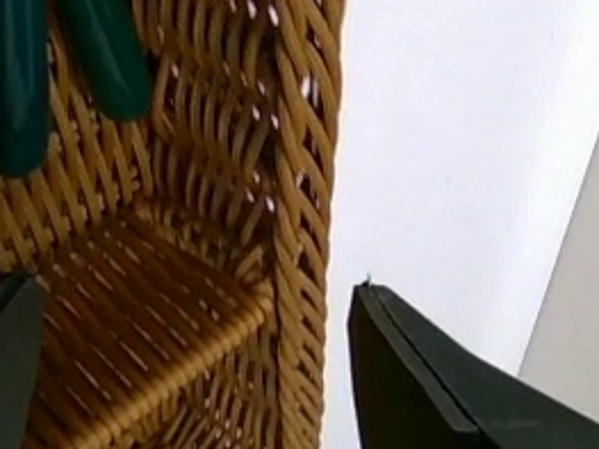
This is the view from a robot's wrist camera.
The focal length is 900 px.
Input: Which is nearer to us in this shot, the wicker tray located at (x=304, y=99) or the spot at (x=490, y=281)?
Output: The wicker tray located at (x=304, y=99).
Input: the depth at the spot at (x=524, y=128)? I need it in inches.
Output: About 18.6 inches.
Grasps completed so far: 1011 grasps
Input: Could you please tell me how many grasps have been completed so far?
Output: So far, 1011 grasps have been completed.
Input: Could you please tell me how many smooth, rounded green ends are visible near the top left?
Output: There are two smooth, rounded green ends near the top left.
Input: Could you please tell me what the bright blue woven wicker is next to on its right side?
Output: The woven wicker is actually brown rather than bright blue, and on its right is a plain white surface.
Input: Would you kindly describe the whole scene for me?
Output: A brown woven wicker piece fills the left side of the view, with smooth dark green objects near the top left. To its right is a plain white surface, with a greyish area at the far right edge. Dark gripper parts show at the lower right and at the left edge.
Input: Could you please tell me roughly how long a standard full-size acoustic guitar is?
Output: About one metre.
